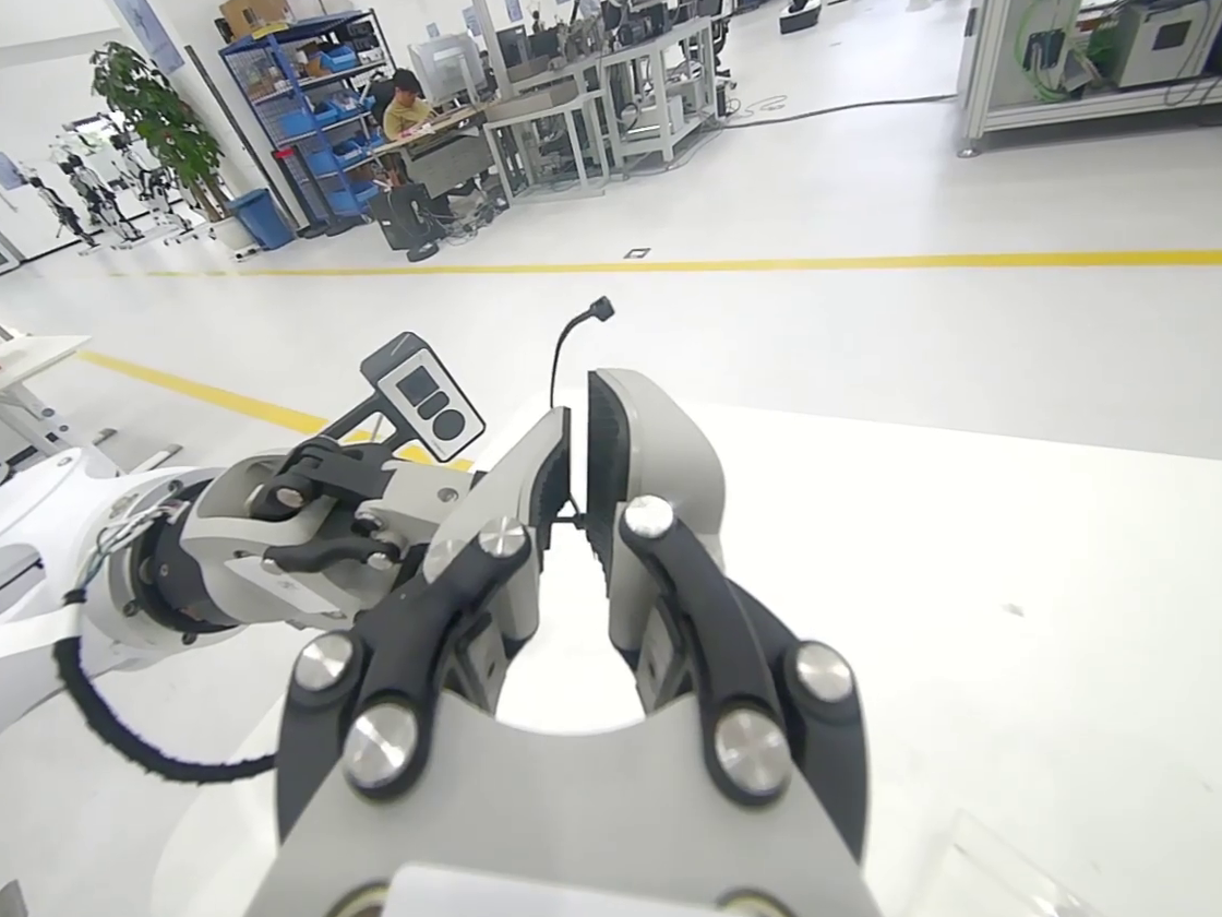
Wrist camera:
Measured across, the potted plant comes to 0.51 m.
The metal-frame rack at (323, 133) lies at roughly 4.51 m from the camera.
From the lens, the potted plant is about 4.16 m away.
